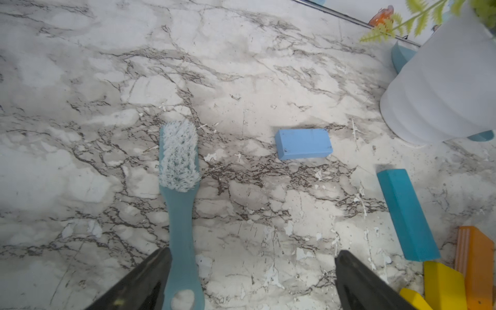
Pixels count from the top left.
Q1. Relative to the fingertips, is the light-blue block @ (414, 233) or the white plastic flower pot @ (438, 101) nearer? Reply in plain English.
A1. It would be the light-blue block.

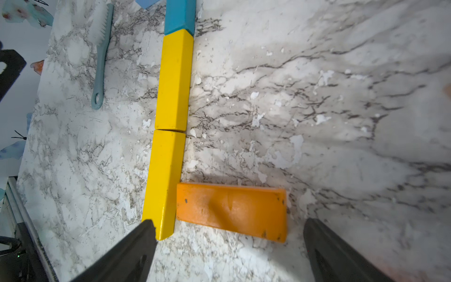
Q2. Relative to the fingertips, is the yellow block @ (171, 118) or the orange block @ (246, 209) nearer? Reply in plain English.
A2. It would be the orange block.

